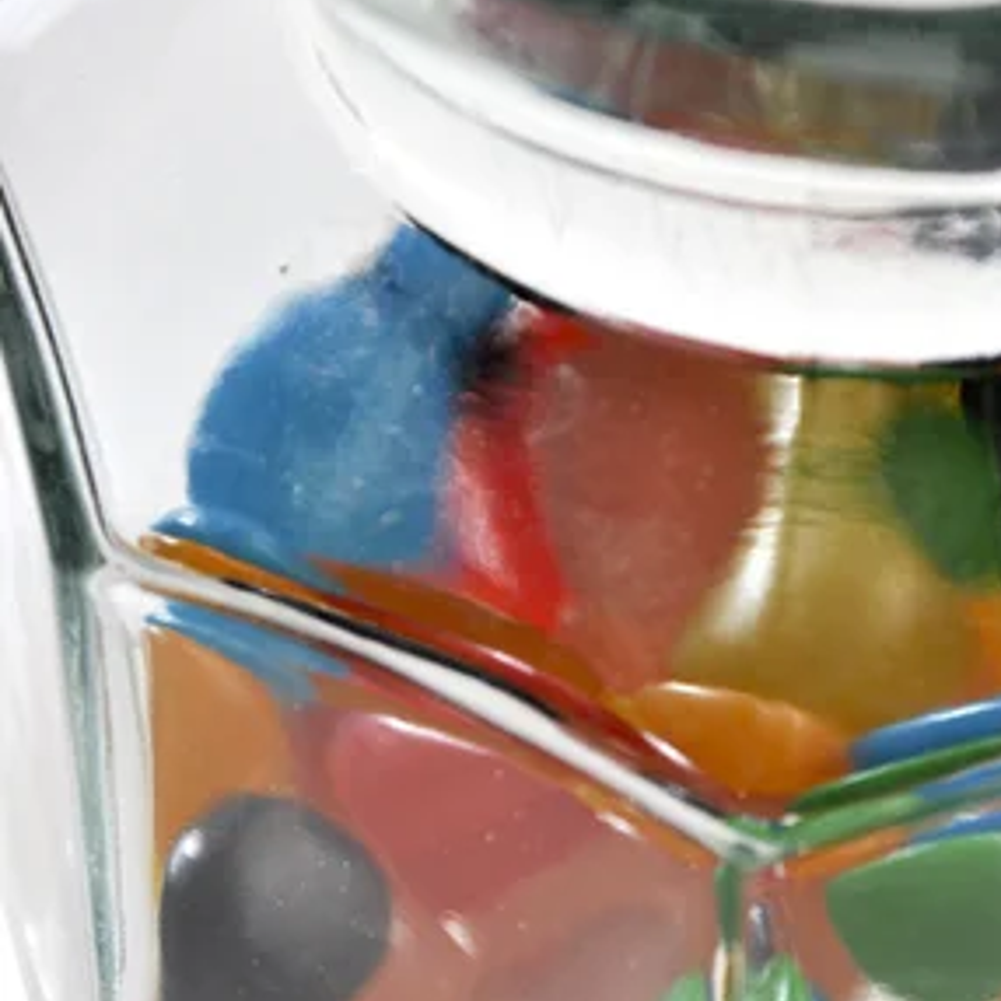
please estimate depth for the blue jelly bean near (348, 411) around 24.9 centimetres
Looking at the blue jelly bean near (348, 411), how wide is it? around 1.2 centimetres
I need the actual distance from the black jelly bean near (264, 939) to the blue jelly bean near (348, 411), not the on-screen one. around 2.9 centimetres
